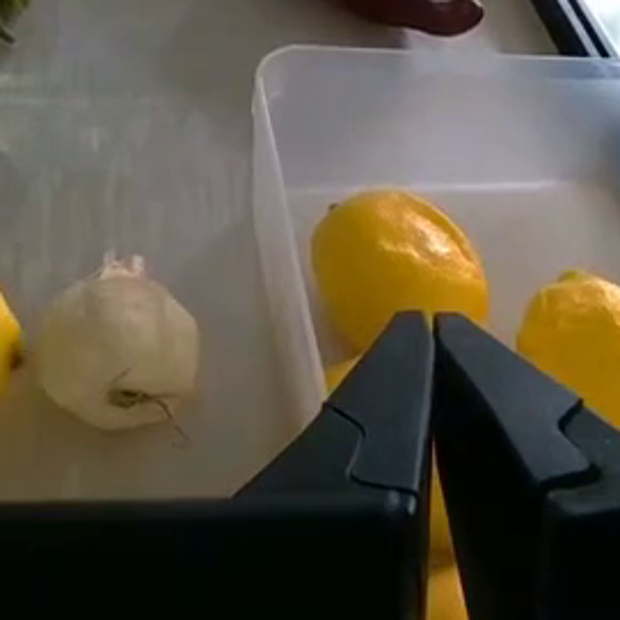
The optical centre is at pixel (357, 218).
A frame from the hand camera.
Operator: Suppose the camera sits at the origin with axes x forward, y right, z up. Where, in millimeters, is the smooth yellow lemon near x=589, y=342?
Robot: (240, 71, -41)
Operator: Can you work out the 3D position of the garlic bulb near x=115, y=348 relative to the camera? Please use x forward, y right, z up and give the numbers in millimeters.
Robot: (209, -72, -37)
